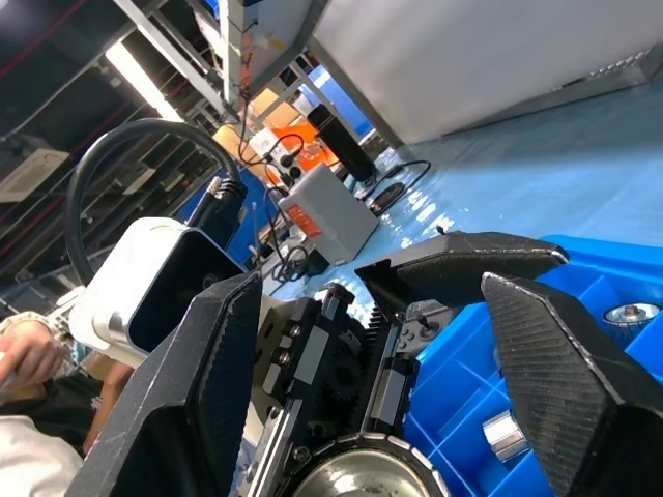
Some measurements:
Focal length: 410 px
- how far apart the spot at x=365, y=348 and the spot at x=294, y=28
Measure in inches.
- ~33.2 in.
- What's the distance to the spot at x=228, y=281 from the camera position, in inches?
- ~3.9 in.
- How far from the camera would you say the spot at x=415, y=226 is, in inches?
- ~28.1 in.
- How far is the spot at x=208, y=269 from where the picture was taken, in inches?
- ~5.5 in.
